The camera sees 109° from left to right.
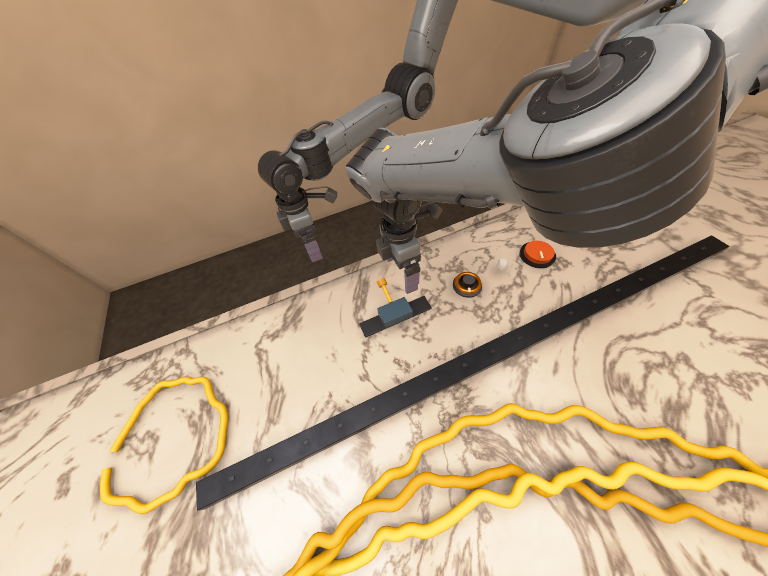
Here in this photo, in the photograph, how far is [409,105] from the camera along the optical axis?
62.0 centimetres

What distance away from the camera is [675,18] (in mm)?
148

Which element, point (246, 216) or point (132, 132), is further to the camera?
point (246, 216)

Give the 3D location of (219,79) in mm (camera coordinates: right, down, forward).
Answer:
(-836, -1060, 1404)

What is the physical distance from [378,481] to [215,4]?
191.8 cm

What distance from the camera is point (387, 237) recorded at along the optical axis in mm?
516

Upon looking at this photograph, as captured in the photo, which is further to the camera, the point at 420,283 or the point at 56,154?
the point at 56,154

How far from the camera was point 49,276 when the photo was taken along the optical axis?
5.352 ft

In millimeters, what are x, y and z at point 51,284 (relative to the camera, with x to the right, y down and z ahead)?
(-1954, -21, 1624)

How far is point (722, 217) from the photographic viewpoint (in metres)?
0.949

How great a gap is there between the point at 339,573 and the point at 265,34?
2021mm

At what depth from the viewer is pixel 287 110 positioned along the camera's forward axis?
5.332 feet

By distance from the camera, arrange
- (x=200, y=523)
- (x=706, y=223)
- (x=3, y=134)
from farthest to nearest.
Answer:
(x=3, y=134) → (x=706, y=223) → (x=200, y=523)

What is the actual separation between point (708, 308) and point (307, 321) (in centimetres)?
114.5

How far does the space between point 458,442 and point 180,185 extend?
79.61 inches

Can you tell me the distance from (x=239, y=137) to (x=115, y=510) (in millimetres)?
1733

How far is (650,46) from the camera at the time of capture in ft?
0.423

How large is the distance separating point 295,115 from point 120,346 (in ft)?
5.985

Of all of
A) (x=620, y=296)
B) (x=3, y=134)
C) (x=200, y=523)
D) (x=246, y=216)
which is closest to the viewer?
(x=200, y=523)

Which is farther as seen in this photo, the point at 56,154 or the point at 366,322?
the point at 56,154

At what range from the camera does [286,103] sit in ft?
5.240

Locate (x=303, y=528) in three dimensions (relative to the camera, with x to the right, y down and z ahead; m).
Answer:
(-0.168, 0.501, 0.575)

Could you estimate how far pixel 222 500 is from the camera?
0.609 meters
